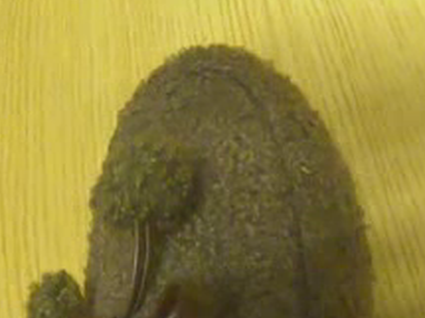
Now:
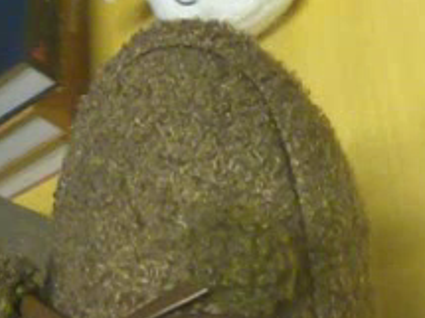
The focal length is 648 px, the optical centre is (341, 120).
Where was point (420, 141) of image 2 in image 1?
[331, 57]
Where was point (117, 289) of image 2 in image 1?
moved
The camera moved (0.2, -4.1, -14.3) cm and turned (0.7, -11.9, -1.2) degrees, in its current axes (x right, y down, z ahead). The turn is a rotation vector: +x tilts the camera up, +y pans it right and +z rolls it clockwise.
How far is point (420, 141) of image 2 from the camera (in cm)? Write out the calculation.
Match in image 1: (331, 57)
Lens distortion: too large to triangulate
Estimated depth ≈ 40.6 cm
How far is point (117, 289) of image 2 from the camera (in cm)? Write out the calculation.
Match in image 1: it moved, so can't triangulate
Estimated depth ≈ 12.1 cm
